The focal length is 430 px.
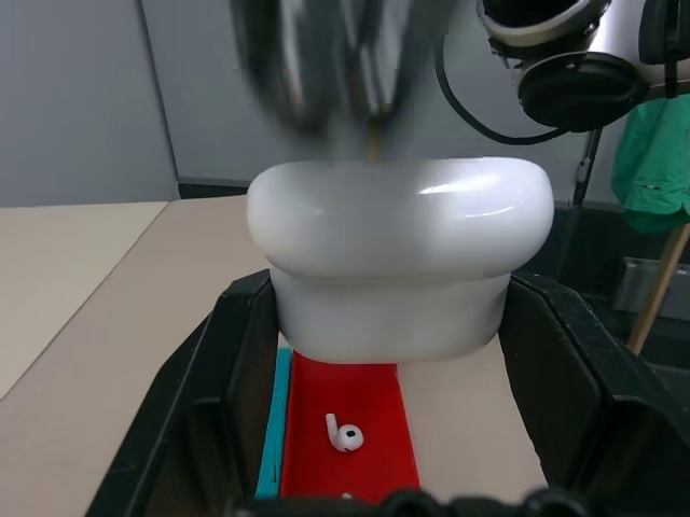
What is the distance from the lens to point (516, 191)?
0.07m

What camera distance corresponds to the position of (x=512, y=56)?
253 millimetres

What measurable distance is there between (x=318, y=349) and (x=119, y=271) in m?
0.49

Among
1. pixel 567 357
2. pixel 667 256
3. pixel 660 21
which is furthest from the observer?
pixel 667 256

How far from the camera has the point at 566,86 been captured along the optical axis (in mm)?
246

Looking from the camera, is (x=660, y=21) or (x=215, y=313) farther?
(x=660, y=21)

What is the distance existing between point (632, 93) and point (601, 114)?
20 millimetres

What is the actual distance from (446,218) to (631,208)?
3.171ft

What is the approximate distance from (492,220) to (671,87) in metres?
0.25

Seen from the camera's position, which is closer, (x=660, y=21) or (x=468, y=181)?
(x=468, y=181)

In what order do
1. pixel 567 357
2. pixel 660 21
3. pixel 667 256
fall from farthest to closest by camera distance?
pixel 667 256
pixel 660 21
pixel 567 357

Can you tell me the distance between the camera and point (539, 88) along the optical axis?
25.3cm

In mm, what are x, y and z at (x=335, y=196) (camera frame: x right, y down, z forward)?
(-2, -11, 71)

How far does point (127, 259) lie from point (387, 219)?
21.54 inches

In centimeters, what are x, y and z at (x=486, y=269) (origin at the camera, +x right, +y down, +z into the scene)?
(2.4, 0.2, 7.3)

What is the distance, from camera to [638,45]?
0.23m

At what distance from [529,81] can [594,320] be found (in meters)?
0.23

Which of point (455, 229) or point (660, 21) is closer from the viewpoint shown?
point (455, 229)

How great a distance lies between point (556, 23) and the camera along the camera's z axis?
0.22 m

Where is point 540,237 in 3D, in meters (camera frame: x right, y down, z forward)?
(0.033, -0.004, 0.072)

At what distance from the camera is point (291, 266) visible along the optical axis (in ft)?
0.24

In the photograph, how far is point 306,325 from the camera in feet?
0.29

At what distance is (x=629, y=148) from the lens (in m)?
0.86
